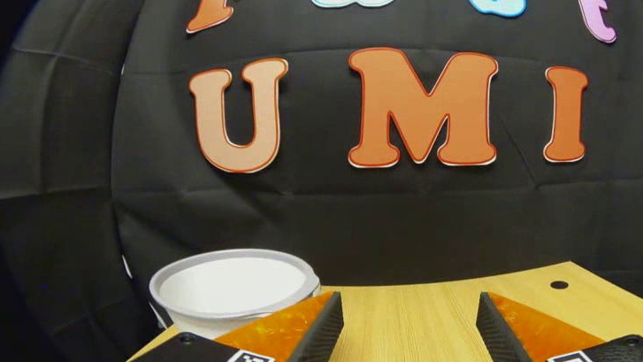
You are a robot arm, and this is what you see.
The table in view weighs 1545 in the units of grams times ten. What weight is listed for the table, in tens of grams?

1545 tens of grams

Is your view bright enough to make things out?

Yes, it's well lit.

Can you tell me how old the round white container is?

I can't tell its age from this image.

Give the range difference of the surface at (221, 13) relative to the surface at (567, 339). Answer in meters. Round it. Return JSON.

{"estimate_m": 0.67}

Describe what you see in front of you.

My gripper's two fingers point toward a light wooden table with a round white container on the left, in front of a black cloth backdrop decorated with colorful letters.

